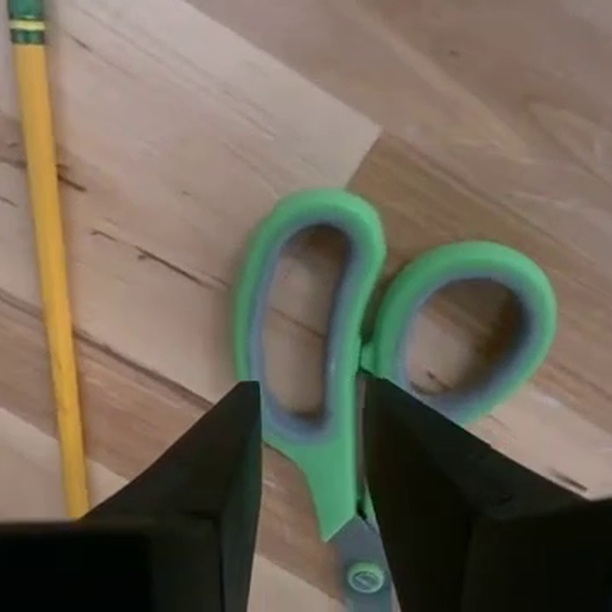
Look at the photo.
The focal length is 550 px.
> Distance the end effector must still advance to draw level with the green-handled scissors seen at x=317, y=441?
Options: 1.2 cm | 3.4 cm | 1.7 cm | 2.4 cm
3.4 cm
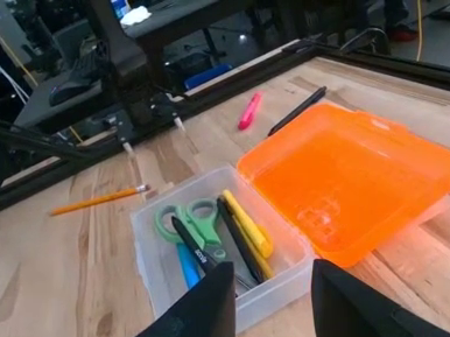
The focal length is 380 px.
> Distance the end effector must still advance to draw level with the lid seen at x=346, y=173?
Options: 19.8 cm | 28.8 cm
28.8 cm
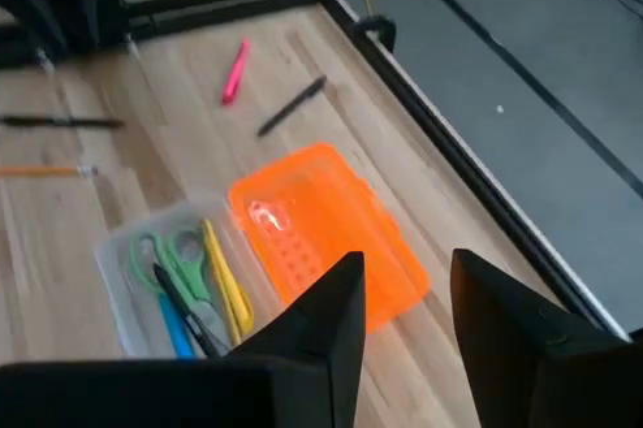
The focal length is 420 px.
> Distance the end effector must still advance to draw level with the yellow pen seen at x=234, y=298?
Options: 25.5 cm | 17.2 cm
25.5 cm
